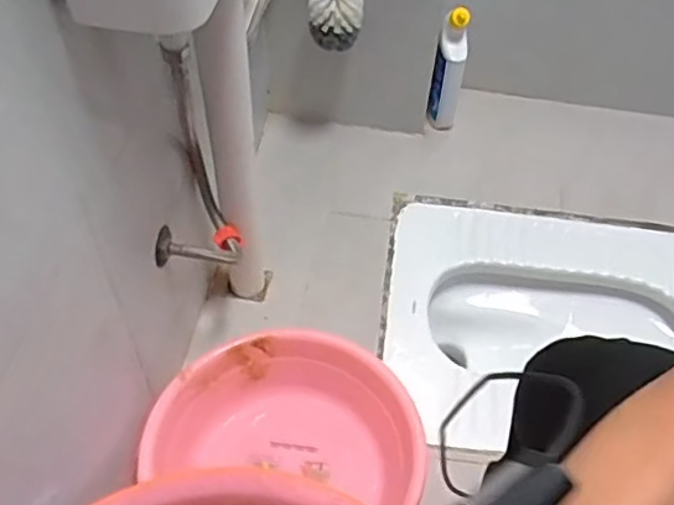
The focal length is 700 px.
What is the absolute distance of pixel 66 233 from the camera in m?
0.551

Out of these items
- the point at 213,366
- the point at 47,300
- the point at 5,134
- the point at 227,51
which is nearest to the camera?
the point at 5,134

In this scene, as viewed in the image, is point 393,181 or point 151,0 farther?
point 393,181

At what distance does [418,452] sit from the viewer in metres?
0.828

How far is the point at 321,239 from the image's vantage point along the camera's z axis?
105.7 centimetres

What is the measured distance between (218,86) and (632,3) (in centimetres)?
64.7

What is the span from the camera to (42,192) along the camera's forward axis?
525 millimetres

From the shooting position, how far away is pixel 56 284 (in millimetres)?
552

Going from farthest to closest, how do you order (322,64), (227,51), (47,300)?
(322,64) > (227,51) > (47,300)

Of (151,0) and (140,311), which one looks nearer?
(151,0)

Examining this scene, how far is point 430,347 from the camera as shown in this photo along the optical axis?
38.11 inches

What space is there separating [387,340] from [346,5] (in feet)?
1.561

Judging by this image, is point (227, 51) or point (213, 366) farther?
point (213, 366)

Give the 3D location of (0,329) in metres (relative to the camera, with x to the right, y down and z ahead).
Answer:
(-0.235, 0.054, 0.515)

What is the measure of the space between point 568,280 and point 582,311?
5.9 cm

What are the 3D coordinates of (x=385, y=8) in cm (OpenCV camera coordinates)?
(8.0, -39.0, 110.4)

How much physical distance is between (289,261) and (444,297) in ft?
0.846

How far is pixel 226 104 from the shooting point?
787mm

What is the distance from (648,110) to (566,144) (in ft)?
0.522

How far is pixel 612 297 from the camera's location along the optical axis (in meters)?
1.055

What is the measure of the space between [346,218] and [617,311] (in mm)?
450

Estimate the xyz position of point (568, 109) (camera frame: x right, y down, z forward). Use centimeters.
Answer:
(44.0, -27.2, 128.5)

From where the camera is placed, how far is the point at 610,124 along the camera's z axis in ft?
4.215
